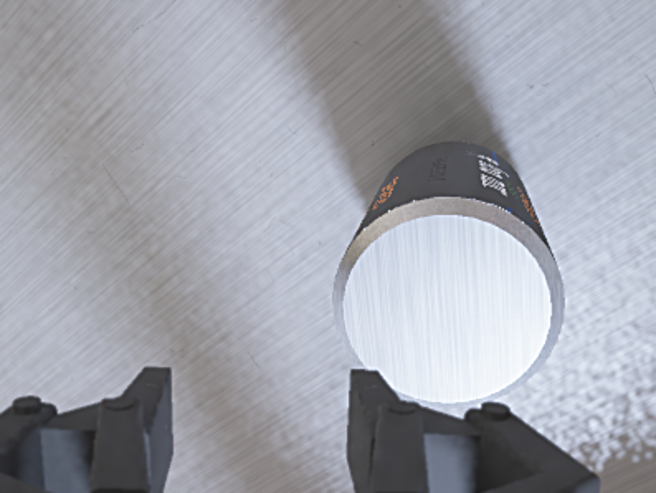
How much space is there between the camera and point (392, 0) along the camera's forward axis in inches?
11.92

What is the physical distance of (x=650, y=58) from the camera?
0.294 meters

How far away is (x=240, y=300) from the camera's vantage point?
35.1 centimetres

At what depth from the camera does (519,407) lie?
0.341m

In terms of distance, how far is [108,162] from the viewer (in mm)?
343

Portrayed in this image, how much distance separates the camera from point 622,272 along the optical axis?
0.317 meters

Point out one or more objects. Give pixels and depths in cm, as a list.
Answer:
- can (450, 280): 20.4 cm

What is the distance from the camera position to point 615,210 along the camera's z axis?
0.311 meters
